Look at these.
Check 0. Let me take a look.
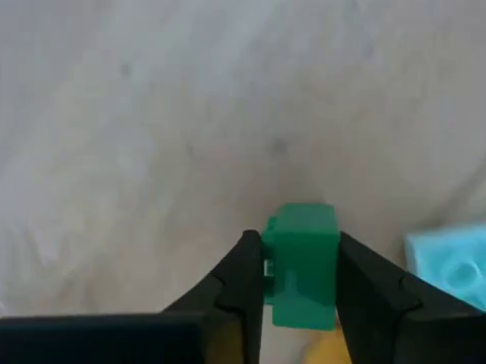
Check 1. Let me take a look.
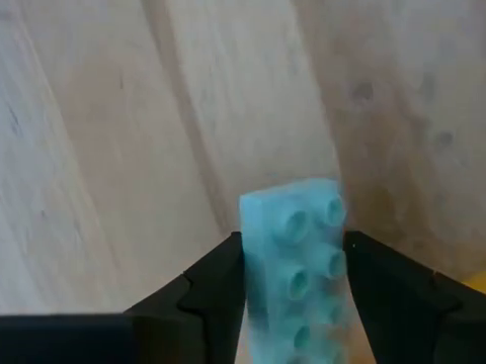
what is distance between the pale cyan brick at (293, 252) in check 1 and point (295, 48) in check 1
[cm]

approx. 6.2 cm

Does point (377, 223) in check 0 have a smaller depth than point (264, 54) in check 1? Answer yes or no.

no

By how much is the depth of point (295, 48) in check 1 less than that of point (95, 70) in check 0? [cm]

2.8 cm

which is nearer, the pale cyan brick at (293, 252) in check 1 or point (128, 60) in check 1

the pale cyan brick at (293, 252) in check 1

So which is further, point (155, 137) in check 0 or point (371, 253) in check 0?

point (155, 137) in check 0

